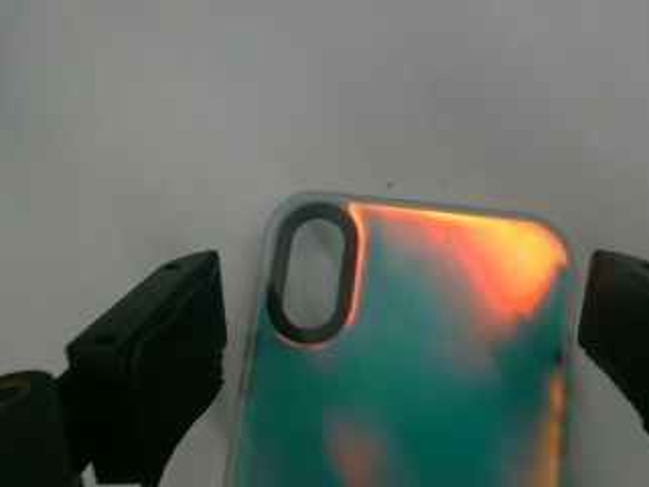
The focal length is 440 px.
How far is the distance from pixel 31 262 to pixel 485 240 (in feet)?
0.388

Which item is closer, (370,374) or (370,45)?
(370,374)

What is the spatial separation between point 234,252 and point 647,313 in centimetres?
9.4

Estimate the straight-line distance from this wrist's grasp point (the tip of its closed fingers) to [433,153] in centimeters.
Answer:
3.5

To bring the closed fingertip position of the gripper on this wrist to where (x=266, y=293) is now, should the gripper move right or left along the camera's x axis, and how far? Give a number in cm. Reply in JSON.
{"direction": "left", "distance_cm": 3.2}

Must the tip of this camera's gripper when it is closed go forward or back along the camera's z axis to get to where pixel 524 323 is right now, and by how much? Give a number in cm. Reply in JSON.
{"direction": "back", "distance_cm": 2.4}

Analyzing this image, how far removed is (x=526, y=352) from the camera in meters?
0.086

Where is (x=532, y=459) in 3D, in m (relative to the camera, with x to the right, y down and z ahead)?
(0.041, 0.043, 0.084)

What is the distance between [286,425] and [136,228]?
0.229 ft

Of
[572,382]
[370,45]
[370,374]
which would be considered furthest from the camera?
[370,45]

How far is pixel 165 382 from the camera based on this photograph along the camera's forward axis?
0.222 feet

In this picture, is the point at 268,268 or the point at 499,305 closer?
the point at 499,305

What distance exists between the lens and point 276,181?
0.123m

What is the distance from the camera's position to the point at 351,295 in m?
0.091

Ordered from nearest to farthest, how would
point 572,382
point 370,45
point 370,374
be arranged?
point 370,374 → point 572,382 → point 370,45

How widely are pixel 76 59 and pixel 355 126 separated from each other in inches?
3.34

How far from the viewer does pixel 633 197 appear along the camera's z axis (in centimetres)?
11.4

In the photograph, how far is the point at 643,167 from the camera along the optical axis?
0.377 feet

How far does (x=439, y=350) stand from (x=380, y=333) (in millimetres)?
12

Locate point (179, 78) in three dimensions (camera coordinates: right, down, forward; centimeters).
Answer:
(-4.2, -4.8, 13.1)

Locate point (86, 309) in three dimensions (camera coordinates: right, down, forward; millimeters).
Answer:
(-63, 17, 122)

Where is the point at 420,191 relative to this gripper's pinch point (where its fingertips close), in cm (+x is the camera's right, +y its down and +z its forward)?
(0.8, -2.1, 0.8)

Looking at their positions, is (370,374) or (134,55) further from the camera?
(134,55)

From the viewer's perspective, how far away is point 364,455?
86 millimetres

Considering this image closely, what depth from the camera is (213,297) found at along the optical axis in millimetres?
84

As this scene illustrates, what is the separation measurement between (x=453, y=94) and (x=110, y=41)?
102 mm

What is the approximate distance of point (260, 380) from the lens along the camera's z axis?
91 millimetres
